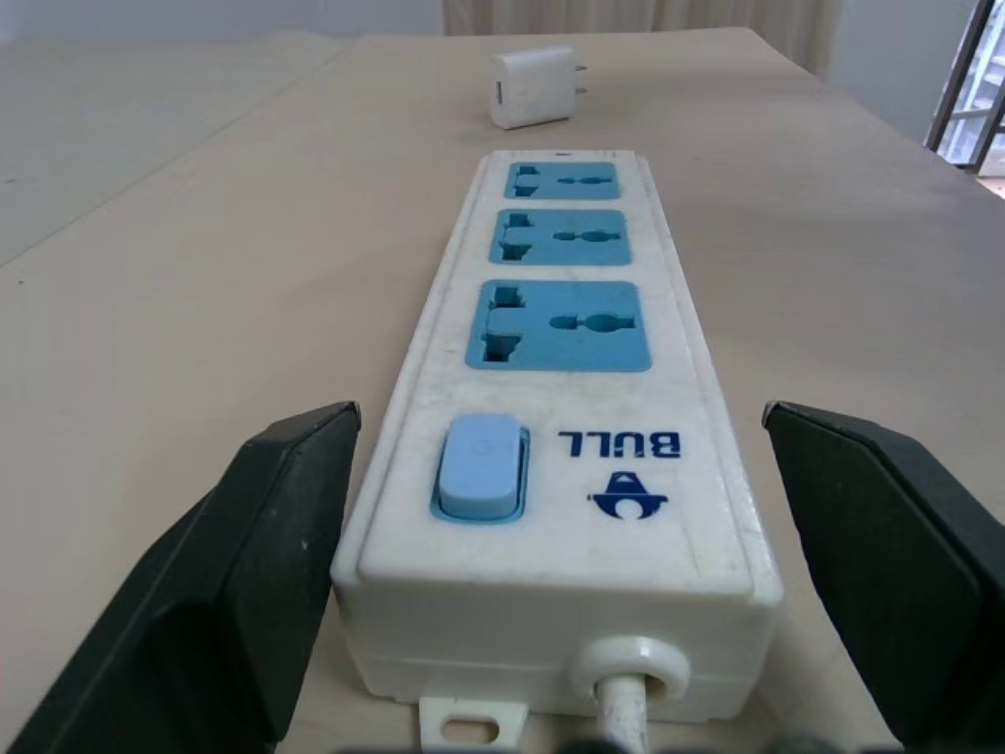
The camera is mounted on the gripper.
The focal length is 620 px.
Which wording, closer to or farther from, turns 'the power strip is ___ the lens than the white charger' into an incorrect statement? Farther from
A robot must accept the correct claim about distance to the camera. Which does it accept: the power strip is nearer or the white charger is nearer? The power strip is nearer
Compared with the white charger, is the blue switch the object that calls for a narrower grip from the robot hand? Yes
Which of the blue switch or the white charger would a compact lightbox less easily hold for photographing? The white charger
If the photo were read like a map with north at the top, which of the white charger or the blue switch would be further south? The blue switch
